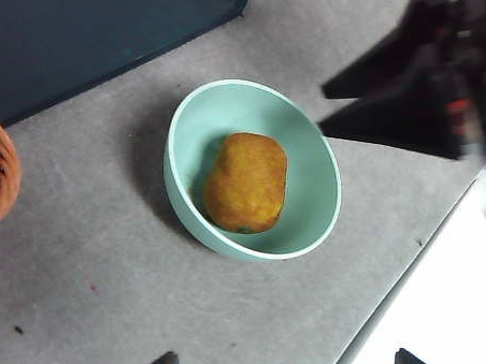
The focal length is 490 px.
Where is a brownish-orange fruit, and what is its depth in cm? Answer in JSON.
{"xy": [246, 182], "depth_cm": 30.7}
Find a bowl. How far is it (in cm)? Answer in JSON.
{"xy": [195, 139], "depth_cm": 33.1}
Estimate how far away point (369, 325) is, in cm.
38.1
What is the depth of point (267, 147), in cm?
32.1
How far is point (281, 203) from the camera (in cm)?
32.4
